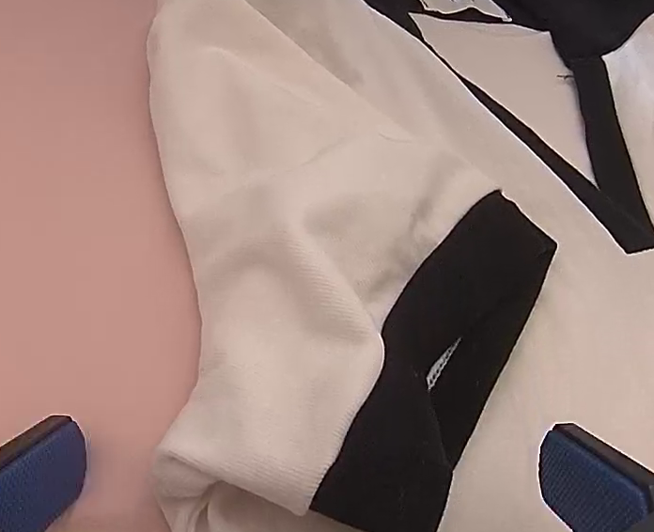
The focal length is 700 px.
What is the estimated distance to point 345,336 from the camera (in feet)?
0.48

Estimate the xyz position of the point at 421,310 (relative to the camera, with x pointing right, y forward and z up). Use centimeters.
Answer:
(2.4, 18.0, -1.1)

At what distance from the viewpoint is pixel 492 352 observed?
7.45 inches

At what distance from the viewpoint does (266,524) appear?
0.480 ft

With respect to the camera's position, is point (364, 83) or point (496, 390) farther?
point (364, 83)

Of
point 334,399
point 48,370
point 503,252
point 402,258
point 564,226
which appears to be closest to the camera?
point 334,399

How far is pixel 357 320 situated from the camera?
0.481 ft

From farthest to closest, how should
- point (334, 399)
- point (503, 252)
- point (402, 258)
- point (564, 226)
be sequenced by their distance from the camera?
point (564, 226), point (503, 252), point (402, 258), point (334, 399)

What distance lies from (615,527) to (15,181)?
0.18m

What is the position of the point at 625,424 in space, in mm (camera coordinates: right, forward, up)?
(89, 193, -47)

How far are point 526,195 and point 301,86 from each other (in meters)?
0.08

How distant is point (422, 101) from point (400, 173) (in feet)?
0.20

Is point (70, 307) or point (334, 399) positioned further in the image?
point (70, 307)

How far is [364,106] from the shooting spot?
22.7cm

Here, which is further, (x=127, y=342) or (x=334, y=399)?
(x=127, y=342)

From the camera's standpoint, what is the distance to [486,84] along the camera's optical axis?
0.918 feet

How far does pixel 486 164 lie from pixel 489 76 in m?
0.07

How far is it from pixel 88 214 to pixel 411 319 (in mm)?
94

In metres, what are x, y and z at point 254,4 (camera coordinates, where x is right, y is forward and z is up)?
(-0.025, 0.233, 0.091)

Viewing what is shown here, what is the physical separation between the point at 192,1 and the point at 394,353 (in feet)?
0.46

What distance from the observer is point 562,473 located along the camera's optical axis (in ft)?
0.42

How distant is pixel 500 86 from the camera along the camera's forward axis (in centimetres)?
28.2

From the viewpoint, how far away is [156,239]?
19.1cm
